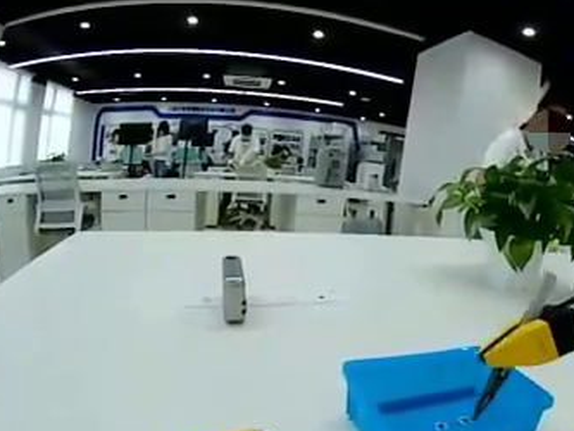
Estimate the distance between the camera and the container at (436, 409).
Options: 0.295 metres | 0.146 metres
0.295 metres
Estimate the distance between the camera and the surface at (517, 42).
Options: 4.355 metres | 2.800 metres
2.800 metres
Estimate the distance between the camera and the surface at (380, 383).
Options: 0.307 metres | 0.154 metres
0.307 metres
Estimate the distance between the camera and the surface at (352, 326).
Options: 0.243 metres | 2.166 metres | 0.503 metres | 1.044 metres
0.503 metres
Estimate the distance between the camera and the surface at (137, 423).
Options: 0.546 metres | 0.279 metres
0.279 metres
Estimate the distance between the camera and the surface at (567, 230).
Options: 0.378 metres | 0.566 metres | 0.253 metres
0.566 metres
